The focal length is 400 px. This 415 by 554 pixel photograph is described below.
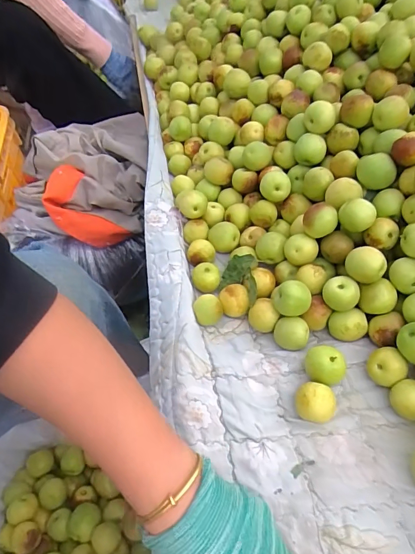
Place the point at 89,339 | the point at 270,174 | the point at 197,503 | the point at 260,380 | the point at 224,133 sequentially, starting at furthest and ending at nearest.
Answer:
the point at 224,133, the point at 270,174, the point at 260,380, the point at 89,339, the point at 197,503

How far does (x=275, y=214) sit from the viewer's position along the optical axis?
48.6 cm

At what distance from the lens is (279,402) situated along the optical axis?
15.00 inches

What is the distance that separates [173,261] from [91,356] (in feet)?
0.710

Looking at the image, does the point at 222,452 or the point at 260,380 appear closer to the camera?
the point at 222,452

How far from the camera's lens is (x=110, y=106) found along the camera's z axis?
33.79 inches

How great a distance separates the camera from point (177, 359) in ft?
1.305

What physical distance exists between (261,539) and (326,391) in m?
0.140

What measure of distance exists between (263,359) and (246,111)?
1.177 ft

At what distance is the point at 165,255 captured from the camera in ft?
1.556

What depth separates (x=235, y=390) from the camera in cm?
38.6

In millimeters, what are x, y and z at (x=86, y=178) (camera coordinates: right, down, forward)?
(-206, -167, 676)

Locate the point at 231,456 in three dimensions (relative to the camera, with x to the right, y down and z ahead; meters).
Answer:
(0.021, 0.159, 0.352)

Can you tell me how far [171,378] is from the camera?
39.0 cm

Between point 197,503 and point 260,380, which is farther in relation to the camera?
point 260,380

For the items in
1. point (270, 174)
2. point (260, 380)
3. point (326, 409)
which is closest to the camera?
point (326, 409)

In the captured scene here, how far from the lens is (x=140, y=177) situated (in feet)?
2.246

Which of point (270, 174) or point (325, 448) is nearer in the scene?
point (325, 448)

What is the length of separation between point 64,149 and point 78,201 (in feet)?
0.392

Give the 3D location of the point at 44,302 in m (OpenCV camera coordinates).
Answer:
(-0.115, 0.018, 0.281)

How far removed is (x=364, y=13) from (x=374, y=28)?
71 mm

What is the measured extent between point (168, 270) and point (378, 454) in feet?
0.912

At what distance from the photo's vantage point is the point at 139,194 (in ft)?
2.300
